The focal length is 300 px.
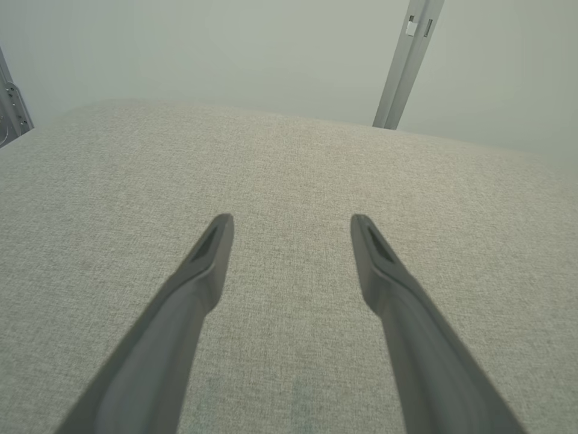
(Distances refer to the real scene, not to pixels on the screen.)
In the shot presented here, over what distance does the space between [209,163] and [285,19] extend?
1.573 ft

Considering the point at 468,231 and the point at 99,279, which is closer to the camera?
the point at 99,279

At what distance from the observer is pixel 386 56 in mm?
647

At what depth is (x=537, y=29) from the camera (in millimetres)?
596

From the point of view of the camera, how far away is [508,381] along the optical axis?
0.169 m

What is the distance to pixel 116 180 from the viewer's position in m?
0.253

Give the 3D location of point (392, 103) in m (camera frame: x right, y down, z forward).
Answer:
(0.256, -0.279, 0.721)

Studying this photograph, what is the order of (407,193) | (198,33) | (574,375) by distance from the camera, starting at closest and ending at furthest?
(574,375) → (407,193) → (198,33)

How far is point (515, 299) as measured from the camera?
0.685ft

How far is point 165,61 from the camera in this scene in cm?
65.7

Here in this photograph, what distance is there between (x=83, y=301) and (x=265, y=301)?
11.0 centimetres

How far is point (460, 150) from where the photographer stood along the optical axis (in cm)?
39.5

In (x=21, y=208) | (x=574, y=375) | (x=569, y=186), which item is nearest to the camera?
(x=574, y=375)

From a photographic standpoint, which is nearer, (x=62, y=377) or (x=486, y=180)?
(x=62, y=377)

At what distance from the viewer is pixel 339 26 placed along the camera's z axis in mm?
605

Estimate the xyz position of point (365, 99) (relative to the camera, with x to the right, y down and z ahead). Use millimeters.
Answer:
(188, -288, 721)

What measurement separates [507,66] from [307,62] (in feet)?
1.489

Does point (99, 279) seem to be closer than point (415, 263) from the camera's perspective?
Yes

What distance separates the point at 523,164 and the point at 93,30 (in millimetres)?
840

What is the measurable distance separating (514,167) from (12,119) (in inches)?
42.26

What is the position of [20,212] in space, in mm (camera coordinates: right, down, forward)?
(-207, -3, 216)

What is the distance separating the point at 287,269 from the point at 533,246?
0.216 meters

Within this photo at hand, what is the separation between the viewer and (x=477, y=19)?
0.590 meters
